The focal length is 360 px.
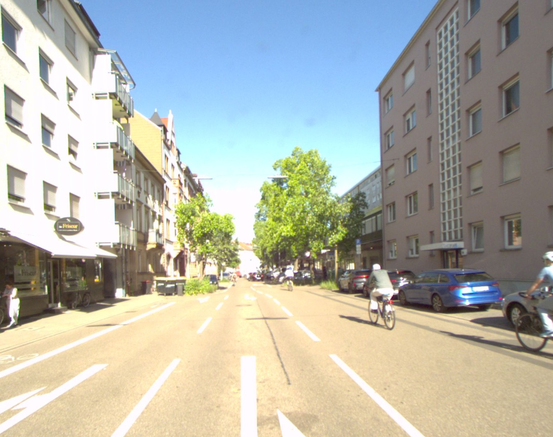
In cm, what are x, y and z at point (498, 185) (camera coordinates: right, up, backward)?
(934, 124, -1671)

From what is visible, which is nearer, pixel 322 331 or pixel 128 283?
pixel 322 331

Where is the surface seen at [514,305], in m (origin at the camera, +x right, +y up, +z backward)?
(5.69, -2.17, -9.06)

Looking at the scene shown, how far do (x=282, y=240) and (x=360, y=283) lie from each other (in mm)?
15279

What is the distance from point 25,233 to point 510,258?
19244 mm

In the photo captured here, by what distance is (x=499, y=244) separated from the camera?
16371 millimetres

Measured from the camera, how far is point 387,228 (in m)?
28.8

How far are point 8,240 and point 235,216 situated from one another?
19142mm

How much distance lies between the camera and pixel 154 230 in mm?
32512

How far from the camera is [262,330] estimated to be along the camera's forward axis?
31.5 ft

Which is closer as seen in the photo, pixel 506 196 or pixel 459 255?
pixel 506 196

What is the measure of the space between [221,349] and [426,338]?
4.94m

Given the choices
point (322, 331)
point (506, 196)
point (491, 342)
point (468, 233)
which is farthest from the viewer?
point (468, 233)

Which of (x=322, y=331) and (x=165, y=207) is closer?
(x=322, y=331)

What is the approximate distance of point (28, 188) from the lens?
524 inches

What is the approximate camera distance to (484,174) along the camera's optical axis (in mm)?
17598

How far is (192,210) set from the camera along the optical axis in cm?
2880

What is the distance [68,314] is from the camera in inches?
567

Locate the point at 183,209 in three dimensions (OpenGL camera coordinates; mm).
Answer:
(-7705, 610, -28764)

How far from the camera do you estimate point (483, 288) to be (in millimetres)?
11658

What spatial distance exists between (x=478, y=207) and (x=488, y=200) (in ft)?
2.34

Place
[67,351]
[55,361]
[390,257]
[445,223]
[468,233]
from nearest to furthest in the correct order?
[55,361] → [67,351] → [468,233] → [445,223] → [390,257]

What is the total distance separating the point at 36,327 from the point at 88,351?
5061mm
